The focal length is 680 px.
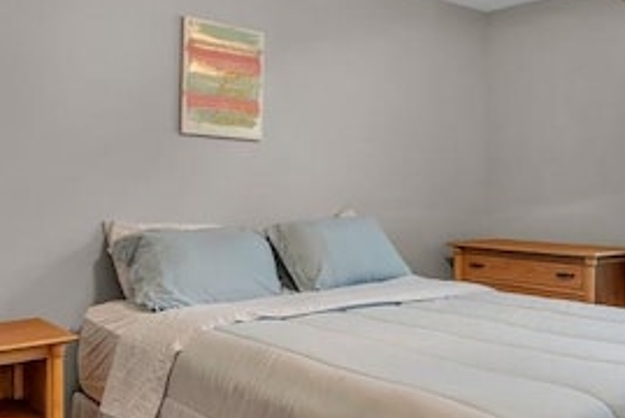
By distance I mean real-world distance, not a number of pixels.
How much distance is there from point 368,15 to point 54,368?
2.55 metres

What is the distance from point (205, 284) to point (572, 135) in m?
2.53

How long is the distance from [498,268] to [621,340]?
1878 mm

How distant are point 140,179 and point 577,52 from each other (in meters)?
2.70

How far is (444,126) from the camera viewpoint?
14.2ft

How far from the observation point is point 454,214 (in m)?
4.40

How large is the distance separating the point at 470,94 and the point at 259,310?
104 inches

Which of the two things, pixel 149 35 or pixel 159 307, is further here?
pixel 149 35

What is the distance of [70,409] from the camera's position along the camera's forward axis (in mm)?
2872

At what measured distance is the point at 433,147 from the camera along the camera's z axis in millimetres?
4271

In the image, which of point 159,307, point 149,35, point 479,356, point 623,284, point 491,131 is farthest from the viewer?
point 491,131

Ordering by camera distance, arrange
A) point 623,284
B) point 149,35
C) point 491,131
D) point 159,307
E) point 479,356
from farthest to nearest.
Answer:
point 491,131, point 623,284, point 149,35, point 159,307, point 479,356

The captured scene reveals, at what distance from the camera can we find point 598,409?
57.2 inches

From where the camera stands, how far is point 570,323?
7.30 ft

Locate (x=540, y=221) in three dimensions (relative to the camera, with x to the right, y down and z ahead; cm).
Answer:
(147, 8, 424)

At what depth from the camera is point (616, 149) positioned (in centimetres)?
384

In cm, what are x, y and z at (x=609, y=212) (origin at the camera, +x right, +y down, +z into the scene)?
(177, 2, 388)

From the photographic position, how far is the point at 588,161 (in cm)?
398

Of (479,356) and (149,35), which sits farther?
(149,35)

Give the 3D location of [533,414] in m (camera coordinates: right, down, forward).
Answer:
(0.47, 0.43, 1.39)

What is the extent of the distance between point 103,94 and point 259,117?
0.77 m

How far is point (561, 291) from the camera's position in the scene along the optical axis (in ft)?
11.6

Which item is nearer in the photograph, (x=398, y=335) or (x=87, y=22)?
(x=398, y=335)
